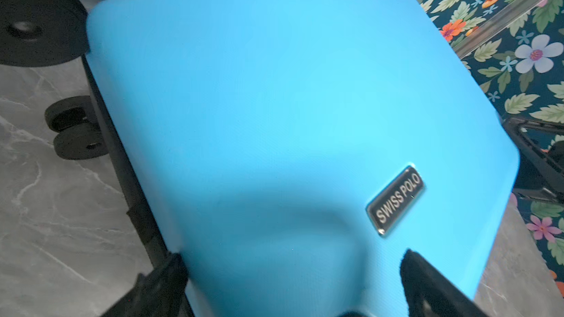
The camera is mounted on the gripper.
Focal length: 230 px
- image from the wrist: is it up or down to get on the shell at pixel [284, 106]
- Go up to aim at the shell at pixel [284, 106].
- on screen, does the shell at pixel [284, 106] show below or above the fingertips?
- The shell at pixel [284, 106] appears above the fingertips in the camera image.
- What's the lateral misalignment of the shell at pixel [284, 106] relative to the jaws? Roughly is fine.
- That's 6 mm left.
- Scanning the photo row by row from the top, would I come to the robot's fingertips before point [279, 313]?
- Yes.
